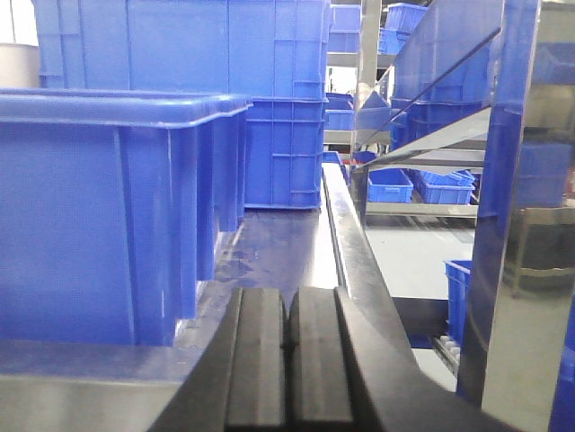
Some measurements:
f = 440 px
Input: I want to know how far pixel 233,305 is from the camera.
a) 19.7 cm
b) 38.0 cm
c) 10.2 cm
Output: c) 10.2 cm
Input: How far away does pixel 33,258 sit from the point where this was shot?
a) 28.8 cm
b) 16.4 cm
Output: a) 28.8 cm
Input: Calculate the distance from pixel 33,258 to pixel 101,366.
a) 4.0 cm
b) 8.4 cm
c) 17.6 cm
Output: b) 8.4 cm
Input: Does the camera see pixel 180,31 at a greater distance than pixel 332,333?
a) Yes
b) No
Output: a) Yes
Input: Is pixel 101,366 at a shallower depth than pixel 250,131?
a) No
b) Yes
Output: b) Yes
Input: How far does pixel 233,305 sit from pixel 332,333 (cm)?
Output: 2.4 cm
Input: Looking at this photo, what's the depth of pixel 9,164?
a) 27.3 cm
b) 14.3 cm
Output: a) 27.3 cm
